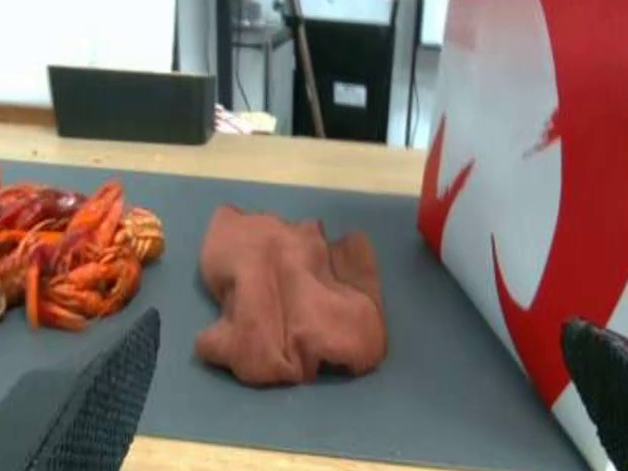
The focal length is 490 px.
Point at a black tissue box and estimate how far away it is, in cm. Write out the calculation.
Location: (99, 104)
Endpoints: (52, 101), (213, 110)
Size in pixels = √((213 - 52)² + (110 - 101)²) = 161 px
Real size ≈ 23.8 cm
Depth = focal length × real size / size in pixels = 490 × 23.8 / 161 = 72.4 cm
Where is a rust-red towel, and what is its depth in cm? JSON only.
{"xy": [300, 298], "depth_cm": 32.0}
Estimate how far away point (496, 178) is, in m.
0.337
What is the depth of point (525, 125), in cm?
30.0
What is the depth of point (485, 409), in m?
0.291
